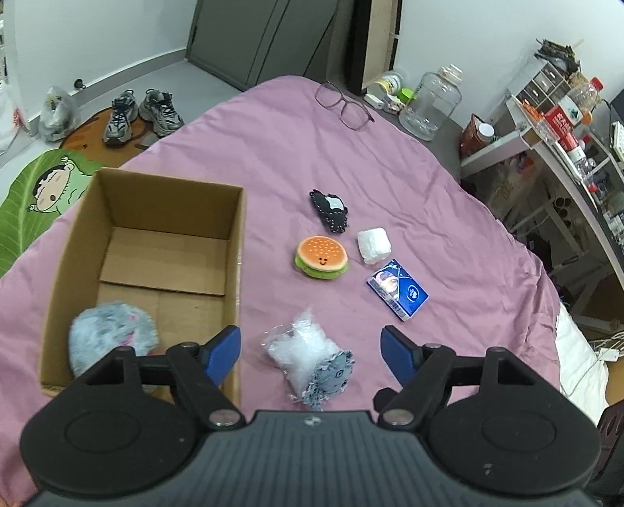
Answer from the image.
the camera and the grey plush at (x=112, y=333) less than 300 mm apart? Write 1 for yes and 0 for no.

1

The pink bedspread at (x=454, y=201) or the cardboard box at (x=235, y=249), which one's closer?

The cardboard box

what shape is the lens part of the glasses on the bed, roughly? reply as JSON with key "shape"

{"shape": "round"}

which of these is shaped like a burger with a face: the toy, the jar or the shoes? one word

toy

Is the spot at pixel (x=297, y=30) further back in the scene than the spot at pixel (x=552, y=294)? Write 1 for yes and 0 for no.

1

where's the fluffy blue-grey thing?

inside the cardboard box

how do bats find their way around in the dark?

Many bats use echolocation, making high-pitched calls and listening for the echoes.

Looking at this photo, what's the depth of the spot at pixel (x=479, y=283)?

About 469 mm

